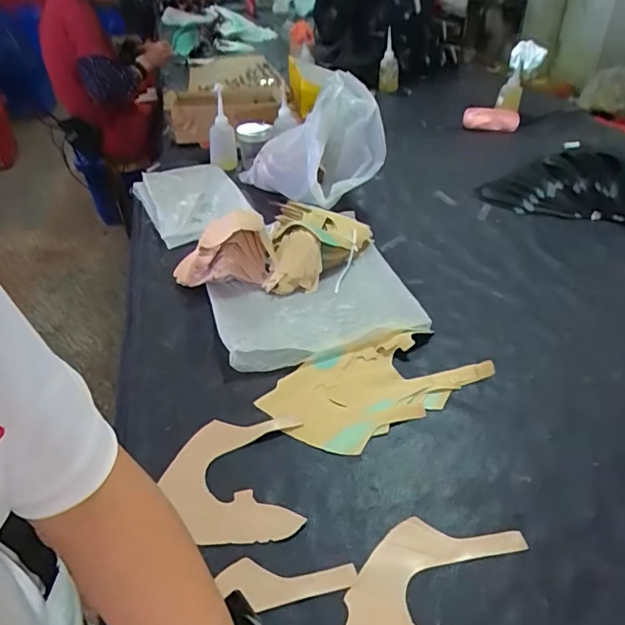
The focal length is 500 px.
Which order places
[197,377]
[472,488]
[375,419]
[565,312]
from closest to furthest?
1. [472,488]
2. [375,419]
3. [197,377]
4. [565,312]

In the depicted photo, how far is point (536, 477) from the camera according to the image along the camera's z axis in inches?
20.84

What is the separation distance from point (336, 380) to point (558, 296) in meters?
0.387

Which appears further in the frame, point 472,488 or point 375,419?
point 375,419

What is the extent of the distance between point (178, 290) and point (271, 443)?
35.1 cm

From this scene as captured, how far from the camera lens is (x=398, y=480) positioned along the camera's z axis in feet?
1.731

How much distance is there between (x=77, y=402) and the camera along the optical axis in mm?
320

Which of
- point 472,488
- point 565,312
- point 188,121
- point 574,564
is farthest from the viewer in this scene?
point 188,121

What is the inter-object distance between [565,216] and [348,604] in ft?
2.680

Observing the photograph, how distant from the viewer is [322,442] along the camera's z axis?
56.8 cm

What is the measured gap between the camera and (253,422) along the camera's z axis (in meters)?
0.601

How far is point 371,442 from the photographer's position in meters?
0.564

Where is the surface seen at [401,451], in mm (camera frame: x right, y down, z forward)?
(100, 156, 559)

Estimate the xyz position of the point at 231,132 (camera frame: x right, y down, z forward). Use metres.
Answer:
(-0.191, -0.422, 1.171)

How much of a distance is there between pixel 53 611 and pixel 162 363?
0.317 metres

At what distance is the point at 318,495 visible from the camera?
20.32 inches

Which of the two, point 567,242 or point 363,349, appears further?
point 567,242

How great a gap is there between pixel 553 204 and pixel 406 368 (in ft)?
1.734

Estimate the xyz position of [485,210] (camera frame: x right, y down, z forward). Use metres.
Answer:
(0.344, -0.203, 0.991)

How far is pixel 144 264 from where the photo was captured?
89.1 cm

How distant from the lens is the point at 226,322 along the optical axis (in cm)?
71.1

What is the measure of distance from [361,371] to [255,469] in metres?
0.199

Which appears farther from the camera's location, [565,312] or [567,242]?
[567,242]
